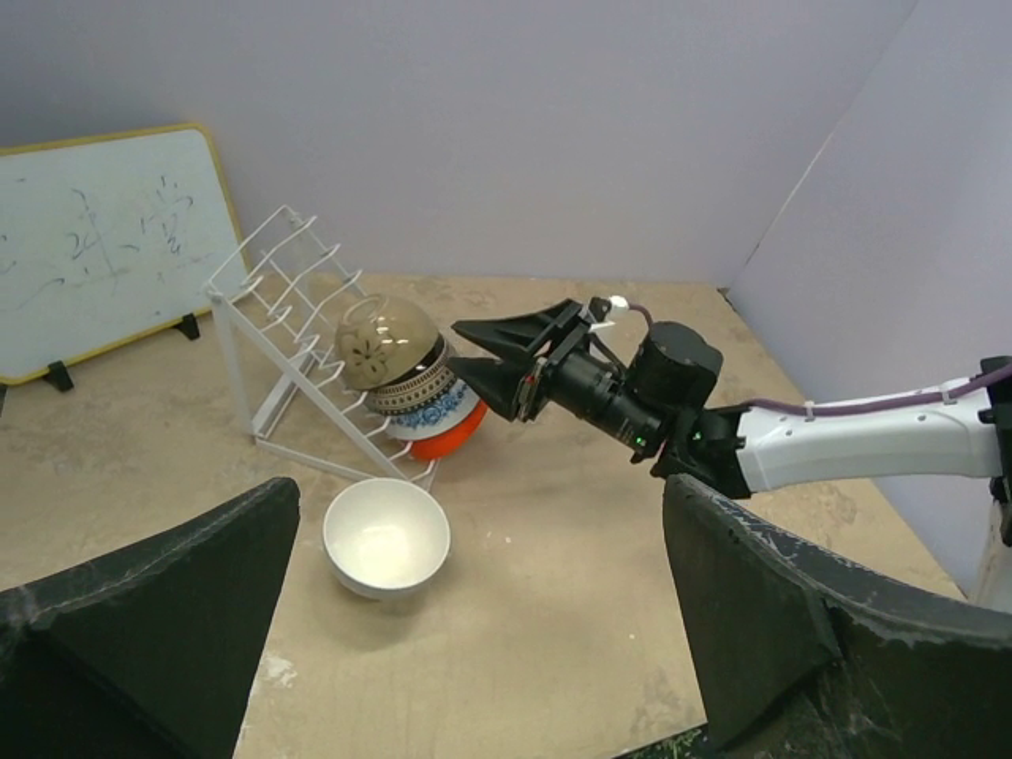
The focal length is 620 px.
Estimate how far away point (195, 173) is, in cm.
71.8
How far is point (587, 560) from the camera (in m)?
0.696
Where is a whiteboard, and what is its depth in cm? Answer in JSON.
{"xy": [117, 222], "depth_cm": 66.0}
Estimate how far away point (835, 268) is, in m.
1.040
